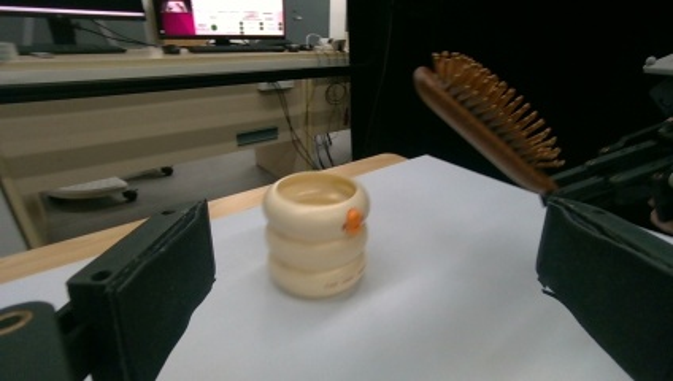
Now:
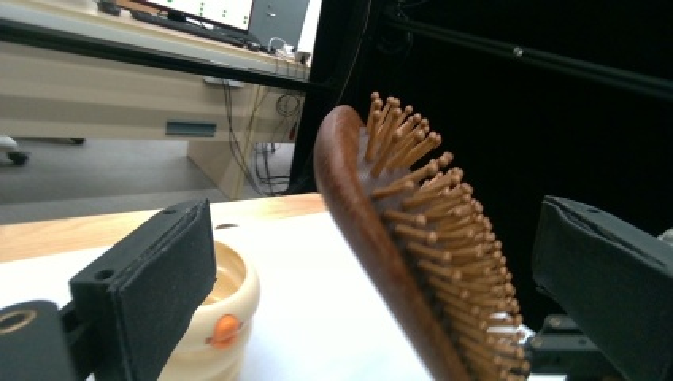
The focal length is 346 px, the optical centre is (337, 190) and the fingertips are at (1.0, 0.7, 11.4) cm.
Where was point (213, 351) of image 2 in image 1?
[346, 240]
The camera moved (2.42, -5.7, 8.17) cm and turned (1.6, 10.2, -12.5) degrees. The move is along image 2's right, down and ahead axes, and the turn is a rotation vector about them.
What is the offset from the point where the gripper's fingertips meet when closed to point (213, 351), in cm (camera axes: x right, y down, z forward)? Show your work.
Match in image 1: (346, 240)
Lens distortion: small
Without the rotation = (346, 240) rotated by (-1.6, -10.2, 12.5) degrees = (272, 245)
Disparity in y = 245 - 351 = -106 px
Pixels from centre = 245 - 190 = 55 px
Depth = (focal length · move down - pixels from centre · move ahead) / disparity = (346 · (-5.7) - 55 · 8.17) / (-106) = (-1972.2 - 449.35) / (-106) = -2421.55 / (-106) = 22.8 cm
Right of the camera = (x - centre x) · depth / focal length = (213 - 337) · 22.8 / 346 = -8.2 cm
Down from the camera = (y - centre y) · depth / focal length = (351 - 190) · 22.8 / 346 = 10.6 cm
From the fingertips = (right, down, depth) - fingertips = (-8.2, 10.6, 22.8) - (1.0, 0.7, 11.4) = (-9.2, 9.9, 11.4) cm
If I closed now, would that point be between the fingertips? no
